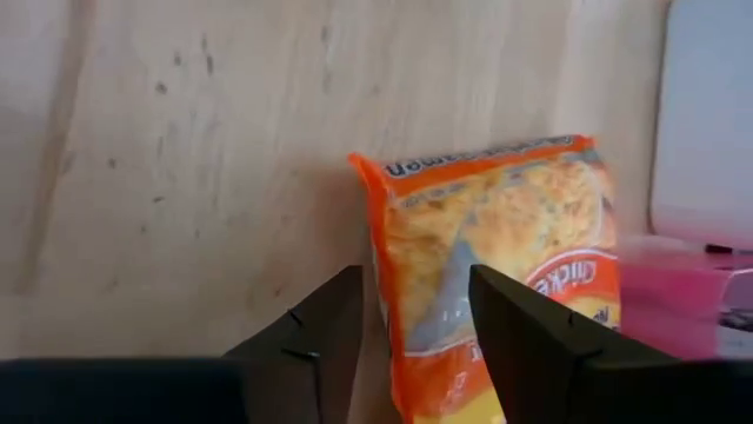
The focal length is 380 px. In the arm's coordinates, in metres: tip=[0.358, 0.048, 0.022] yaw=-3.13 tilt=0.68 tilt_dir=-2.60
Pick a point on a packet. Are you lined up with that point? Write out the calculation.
Packet: pixel (506, 224)
Going straight down, the gripper lands at: (414, 277)
Offset right in the image ≈ 0.034 m
Offset up in the image ≈ 0.015 m
Image right, in the arm's axes = (cos(yaw), sin(yaw)) = (cos(-3.13), sin(-3.13)) = (-1.000, -0.012)
Image up, in the arm's axes = (-sin(yaw), cos(yaw)) = (0.012, -1.000)
Move = offset right × image right + offset up × image up = 0.034 × (-1.000, -0.012) + 0.015 × (0.012, -1.000) = (-0.034, -0.015) m
Goal = tip + move = (0.358, 0.048) + (-0.034, -0.015) = (0.324, 0.033) m
Length of the move = √((-0.034)² + (-0.015)²) = 0.037 m
Lined up (within 0.02 m)? 0.037 ≥ 0.02, so no
